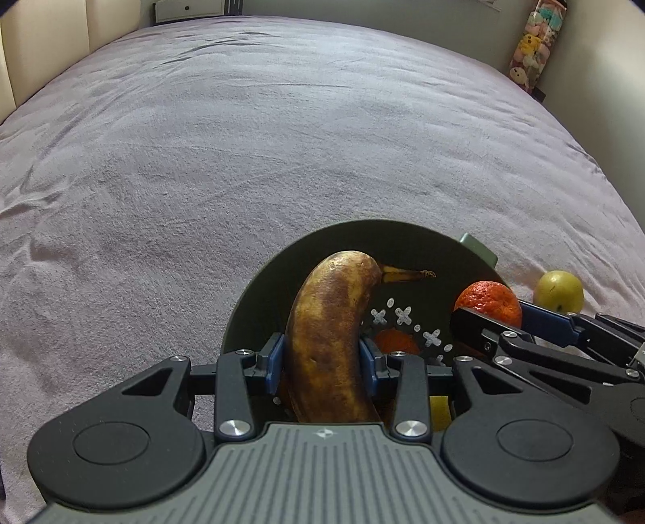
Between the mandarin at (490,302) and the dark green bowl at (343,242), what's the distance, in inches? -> 3.9 in.
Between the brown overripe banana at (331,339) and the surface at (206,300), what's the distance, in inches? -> 5.7 in.
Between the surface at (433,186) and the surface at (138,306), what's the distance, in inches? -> 14.3 in.
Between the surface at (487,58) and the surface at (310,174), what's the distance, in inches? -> 93.2 in.
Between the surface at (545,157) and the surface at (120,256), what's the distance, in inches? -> 32.0 in.
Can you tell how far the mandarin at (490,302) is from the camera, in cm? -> 15.2 cm.
